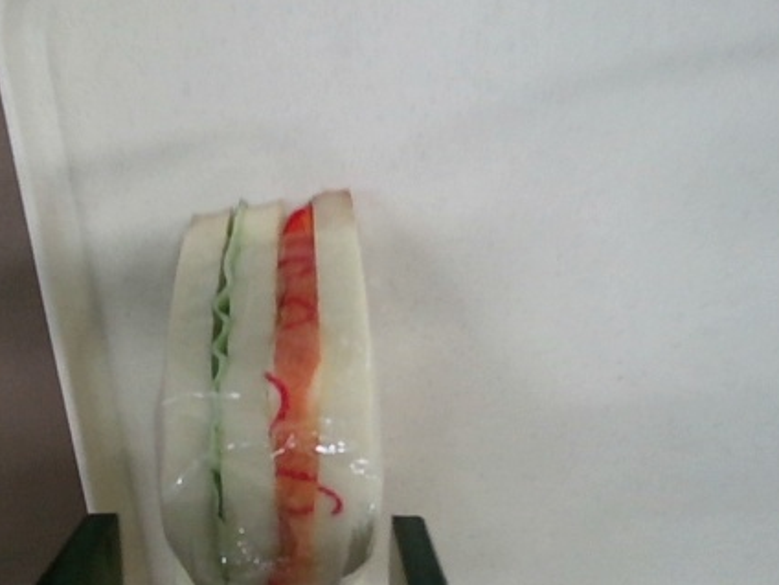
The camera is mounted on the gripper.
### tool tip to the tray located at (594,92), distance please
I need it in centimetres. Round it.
15 centimetres

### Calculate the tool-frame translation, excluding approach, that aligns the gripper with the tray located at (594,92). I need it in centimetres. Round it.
right: 9 centimetres, up: 11 centimetres

